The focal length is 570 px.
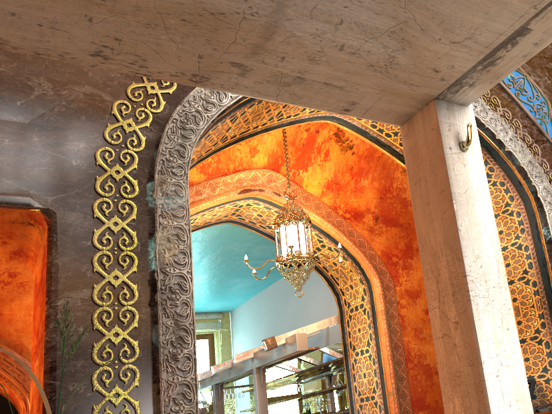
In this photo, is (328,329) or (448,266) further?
(328,329)

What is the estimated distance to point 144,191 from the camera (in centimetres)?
397

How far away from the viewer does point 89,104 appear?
4.05 metres

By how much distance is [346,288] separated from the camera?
887cm

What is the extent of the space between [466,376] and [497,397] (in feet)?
0.46

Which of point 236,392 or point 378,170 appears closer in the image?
point 378,170

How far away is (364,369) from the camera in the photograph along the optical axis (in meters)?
8.31

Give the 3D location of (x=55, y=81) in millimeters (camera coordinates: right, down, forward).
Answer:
(-1350, -774, 4021)

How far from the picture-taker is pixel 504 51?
199 cm

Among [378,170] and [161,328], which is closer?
[161,328]

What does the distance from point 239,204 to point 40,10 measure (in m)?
6.55

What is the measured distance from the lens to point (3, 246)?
13.9 feet

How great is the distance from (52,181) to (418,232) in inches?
94.5

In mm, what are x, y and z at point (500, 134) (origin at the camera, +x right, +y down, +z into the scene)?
(2244, -755, 5538)

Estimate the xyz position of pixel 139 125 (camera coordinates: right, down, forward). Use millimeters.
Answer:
(-883, -528, 4115)

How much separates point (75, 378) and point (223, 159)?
4678 millimetres

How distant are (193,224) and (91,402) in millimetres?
4975

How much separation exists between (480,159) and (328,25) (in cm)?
86

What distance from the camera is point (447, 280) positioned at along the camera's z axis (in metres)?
2.09

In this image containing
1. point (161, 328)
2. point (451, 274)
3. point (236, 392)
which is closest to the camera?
point (451, 274)

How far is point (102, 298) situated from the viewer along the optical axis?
3616 millimetres

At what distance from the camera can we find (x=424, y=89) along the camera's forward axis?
7.22 feet

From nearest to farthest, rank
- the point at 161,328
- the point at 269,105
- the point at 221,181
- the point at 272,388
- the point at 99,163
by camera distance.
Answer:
the point at 161,328 < the point at 99,163 < the point at 269,105 < the point at 221,181 < the point at 272,388
